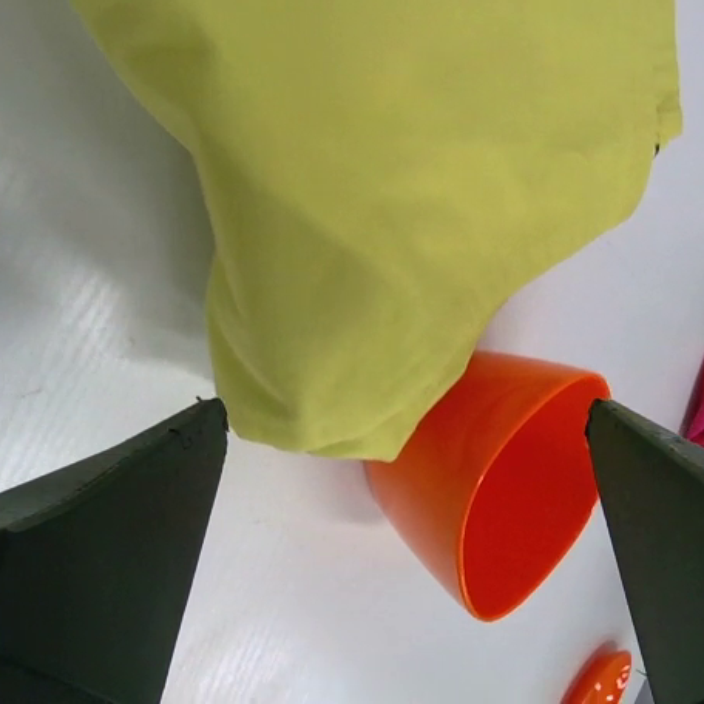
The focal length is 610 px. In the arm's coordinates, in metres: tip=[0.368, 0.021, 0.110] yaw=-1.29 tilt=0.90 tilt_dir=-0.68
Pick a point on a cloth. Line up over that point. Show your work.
Cloth: at (409, 164)
Where the gripper would land: (337, 377)
Offset right in the image: about 0.041 m
Offset up in the image: about 0.052 m
Image right, in the arm's axes = (cos(yaw), sin(yaw)) = (cos(-1.29), sin(-1.29)) = (0.277, -0.961)
Image up, in the arm's axes = (-sin(yaw), cos(yaw)) = (0.961, 0.277)
Move = offset right * image right + offset up * image up = 0.041 * (0.277, -0.961) + 0.052 * (0.961, 0.277) = (0.061, -0.025) m
New position = tip + move = (0.368, 0.021) + (0.061, -0.025) = (0.429, -0.004) m
Distance to move = sqrt(0.061^2 + (-0.025)^2) = 0.066 m
Lined up to begin with (within 0.02 m)? 0.066 >= 0.02, so no
